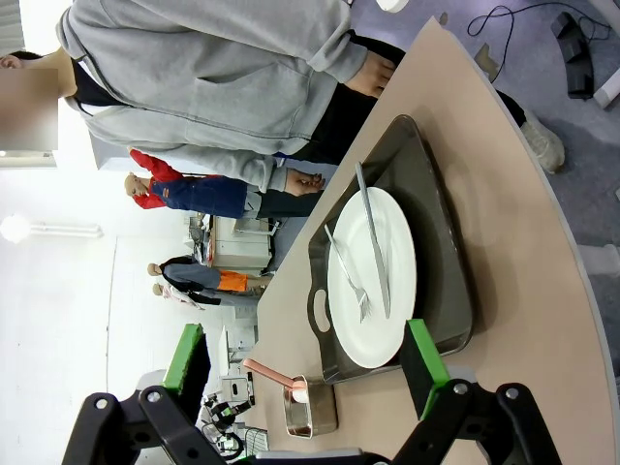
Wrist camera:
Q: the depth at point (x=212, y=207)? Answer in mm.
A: 2446 mm.
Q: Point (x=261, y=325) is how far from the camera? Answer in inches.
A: 49.8 in.
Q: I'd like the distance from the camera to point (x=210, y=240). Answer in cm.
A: 445.9 cm.
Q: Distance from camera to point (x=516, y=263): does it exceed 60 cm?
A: Nope.
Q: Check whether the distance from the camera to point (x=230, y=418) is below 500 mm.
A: Nope.
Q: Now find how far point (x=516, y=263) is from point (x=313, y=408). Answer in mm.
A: 456 mm.
